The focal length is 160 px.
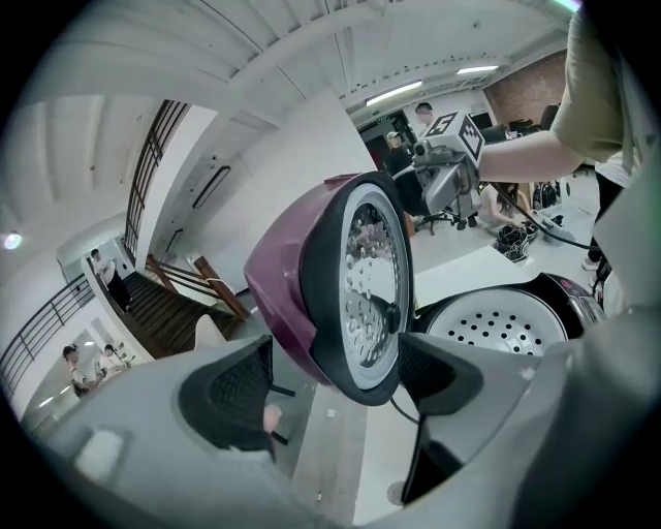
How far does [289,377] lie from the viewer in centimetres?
106.6

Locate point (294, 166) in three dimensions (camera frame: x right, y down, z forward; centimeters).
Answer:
(-64.3, -156.3, 235.6)

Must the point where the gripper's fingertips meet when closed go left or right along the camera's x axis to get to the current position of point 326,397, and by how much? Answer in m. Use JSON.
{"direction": "left", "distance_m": 0.047}

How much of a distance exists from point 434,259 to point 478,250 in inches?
53.30

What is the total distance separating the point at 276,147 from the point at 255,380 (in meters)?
3.051

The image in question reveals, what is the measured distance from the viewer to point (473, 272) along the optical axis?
1.563 feet

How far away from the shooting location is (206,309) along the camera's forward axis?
2.429 m

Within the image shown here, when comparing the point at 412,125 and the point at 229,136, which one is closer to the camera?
the point at 229,136

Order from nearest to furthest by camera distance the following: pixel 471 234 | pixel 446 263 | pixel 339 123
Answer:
pixel 446 263 < pixel 471 234 < pixel 339 123

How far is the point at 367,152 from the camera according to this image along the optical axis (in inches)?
84.30

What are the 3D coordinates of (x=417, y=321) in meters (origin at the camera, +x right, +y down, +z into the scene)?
(0.163, 0.120, 0.268)

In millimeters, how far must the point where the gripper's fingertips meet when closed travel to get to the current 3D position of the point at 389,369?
116

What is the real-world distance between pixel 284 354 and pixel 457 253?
7.222ft

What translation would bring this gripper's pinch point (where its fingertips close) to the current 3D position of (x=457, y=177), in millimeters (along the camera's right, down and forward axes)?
(141, -153, 36)

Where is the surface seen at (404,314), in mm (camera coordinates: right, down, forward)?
(119, 92, 240)

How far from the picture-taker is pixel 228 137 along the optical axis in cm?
173.6

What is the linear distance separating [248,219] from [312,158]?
173.1 centimetres

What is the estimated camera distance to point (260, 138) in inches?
84.52

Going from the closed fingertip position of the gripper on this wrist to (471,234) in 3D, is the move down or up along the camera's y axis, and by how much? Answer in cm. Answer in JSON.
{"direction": "up", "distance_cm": 40.0}

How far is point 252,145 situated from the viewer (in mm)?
2202

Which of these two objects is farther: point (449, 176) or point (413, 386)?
point (449, 176)

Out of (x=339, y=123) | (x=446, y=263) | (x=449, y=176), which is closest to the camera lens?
(x=449, y=176)

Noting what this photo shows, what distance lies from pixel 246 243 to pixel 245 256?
36.2 centimetres

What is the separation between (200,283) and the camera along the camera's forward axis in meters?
2.305

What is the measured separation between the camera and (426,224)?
2.566m

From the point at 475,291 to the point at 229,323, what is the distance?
3.100 metres

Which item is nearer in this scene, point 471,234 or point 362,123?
point 471,234
